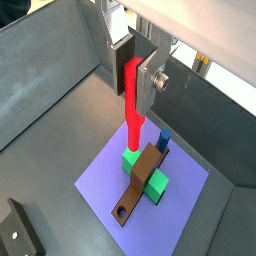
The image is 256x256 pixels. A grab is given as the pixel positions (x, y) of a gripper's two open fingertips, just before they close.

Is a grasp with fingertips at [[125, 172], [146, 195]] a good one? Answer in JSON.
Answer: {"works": true}

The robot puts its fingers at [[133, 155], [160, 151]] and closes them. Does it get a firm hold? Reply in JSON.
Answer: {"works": false, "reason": "blocked"}

